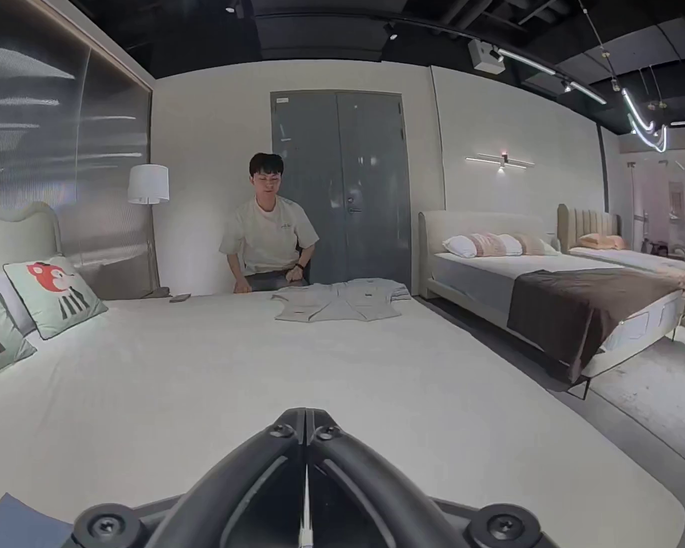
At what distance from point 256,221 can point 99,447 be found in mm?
1423

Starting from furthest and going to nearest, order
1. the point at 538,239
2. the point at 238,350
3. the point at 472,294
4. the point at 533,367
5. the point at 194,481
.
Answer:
the point at 538,239 > the point at 472,294 > the point at 533,367 > the point at 238,350 > the point at 194,481

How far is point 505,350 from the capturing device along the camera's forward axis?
1742 millimetres

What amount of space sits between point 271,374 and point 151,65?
12.608ft

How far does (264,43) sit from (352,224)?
2170mm

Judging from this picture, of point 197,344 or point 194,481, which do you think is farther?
point 197,344

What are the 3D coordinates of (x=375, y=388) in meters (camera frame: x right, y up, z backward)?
(0.067, -0.218, -0.519)

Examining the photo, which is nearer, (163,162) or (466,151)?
(163,162)

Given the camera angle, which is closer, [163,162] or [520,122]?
[163,162]

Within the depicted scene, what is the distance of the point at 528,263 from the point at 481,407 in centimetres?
207.4

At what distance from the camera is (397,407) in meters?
0.456

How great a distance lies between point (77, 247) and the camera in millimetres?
1395

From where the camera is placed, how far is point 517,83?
3.042m

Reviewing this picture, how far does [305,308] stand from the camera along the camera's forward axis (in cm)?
104.7

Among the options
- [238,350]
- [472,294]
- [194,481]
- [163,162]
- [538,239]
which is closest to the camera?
[194,481]

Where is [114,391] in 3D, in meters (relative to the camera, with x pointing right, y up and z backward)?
(-0.483, -0.249, -0.441)

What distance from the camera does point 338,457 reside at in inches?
2.92

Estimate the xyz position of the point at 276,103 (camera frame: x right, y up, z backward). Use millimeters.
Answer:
(-658, 1822, -2640)

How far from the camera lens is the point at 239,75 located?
8.224 ft

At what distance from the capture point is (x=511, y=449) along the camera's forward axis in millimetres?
323

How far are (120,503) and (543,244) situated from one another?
370.2 cm

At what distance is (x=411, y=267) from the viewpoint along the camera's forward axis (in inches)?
124.55

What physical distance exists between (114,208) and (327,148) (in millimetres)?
2151
